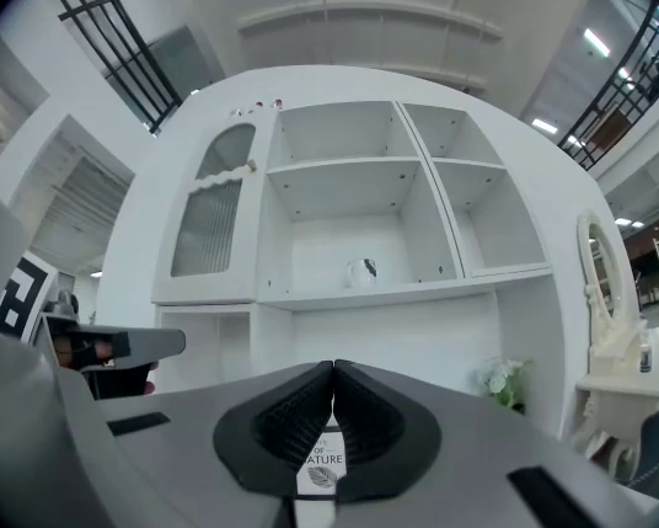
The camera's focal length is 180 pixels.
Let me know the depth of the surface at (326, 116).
22.1 inches
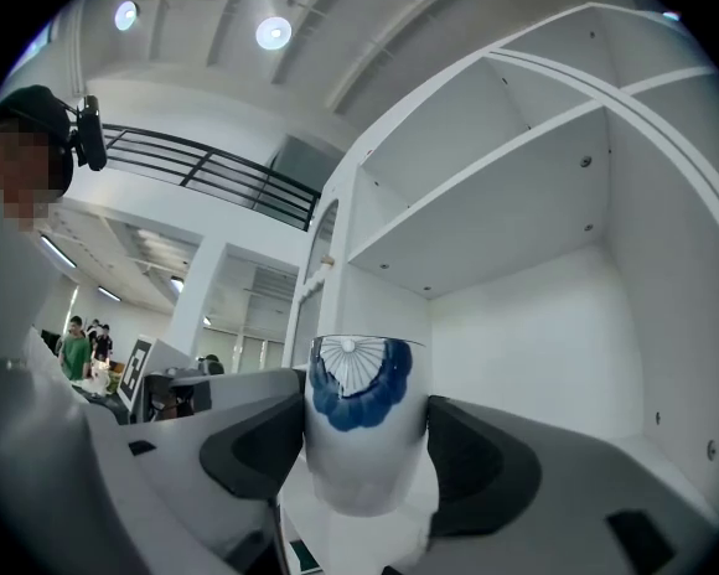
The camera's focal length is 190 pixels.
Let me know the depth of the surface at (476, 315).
13.2 inches
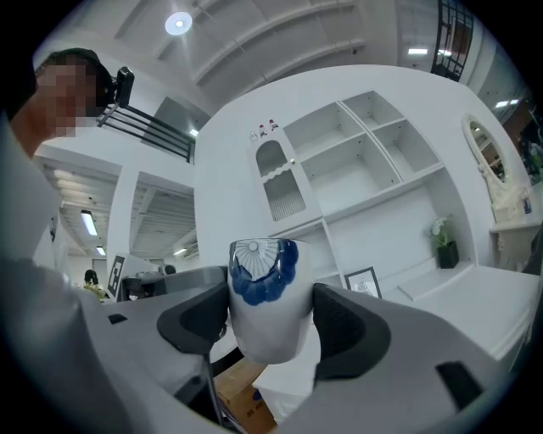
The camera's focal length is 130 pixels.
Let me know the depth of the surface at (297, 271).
3.6 inches
